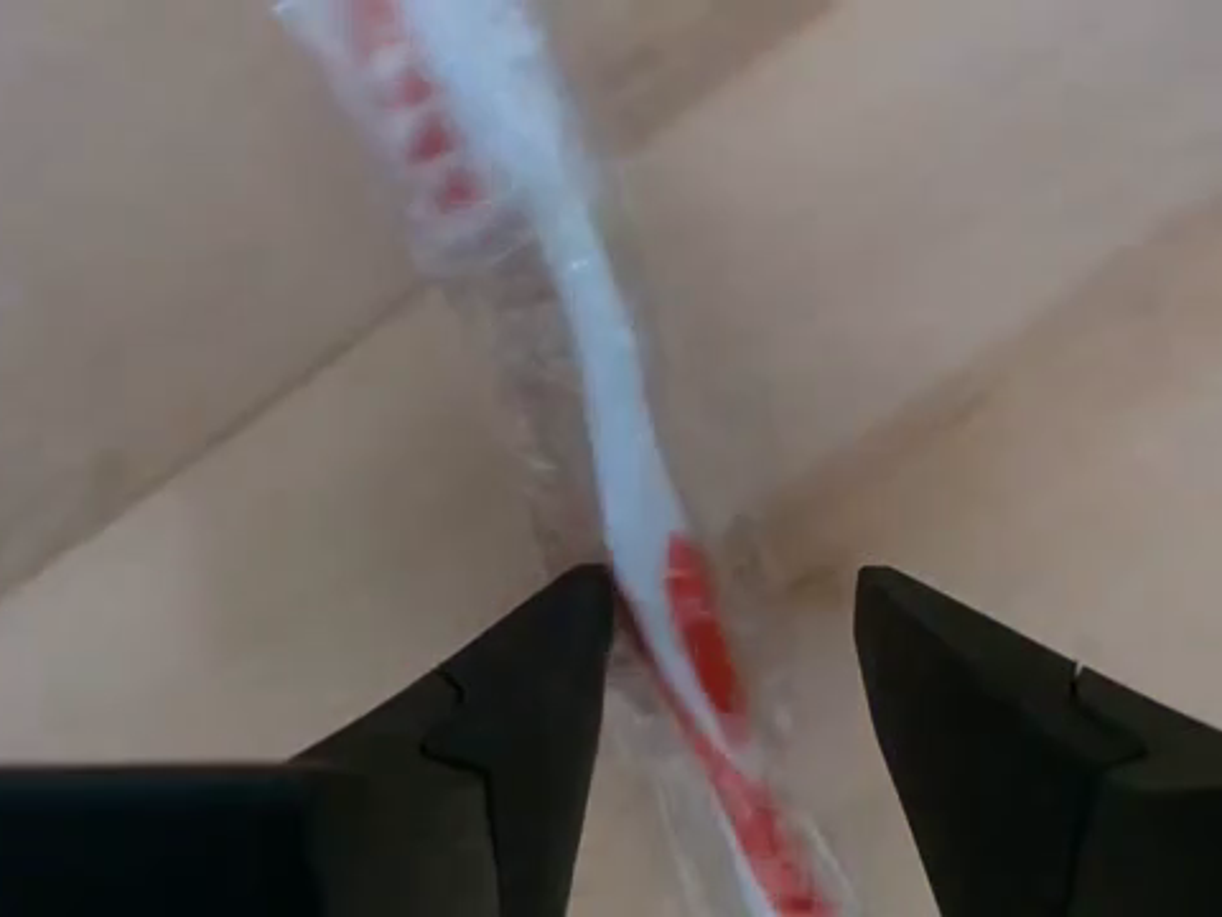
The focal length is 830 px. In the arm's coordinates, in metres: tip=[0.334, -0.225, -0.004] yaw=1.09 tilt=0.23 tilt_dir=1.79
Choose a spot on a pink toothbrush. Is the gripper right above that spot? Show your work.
Pink toothbrush: at (607, 434)
Spot straight below the gripper: (728, 598)
Gap right in the picture ≈ -0.016 m
Gap up in the picture ≈ 0.023 m
Picture right, in the arm's axes = (cos(yaw), sin(yaw)) = (cos(1.09), sin(1.09)) = (0.462, 0.887)
Picture up, in the arm's axes = (-sin(yaw), cos(yaw)) = (-0.887, 0.462)
Move = gap right × picture right + gap up × picture up = -0.016 × (0.462, 0.887) + 0.023 × (-0.887, 0.462) = (-0.028, -0.004) m
Target = tip + move = (0.334, -0.225) + (-0.028, -0.004) = (0.306, -0.229) m
Length of the move = √((-0.028)² + (-0.004)²) = 0.028 m
Lined up (within 0.02 m)? 0.028 ≥ 0.02, so no
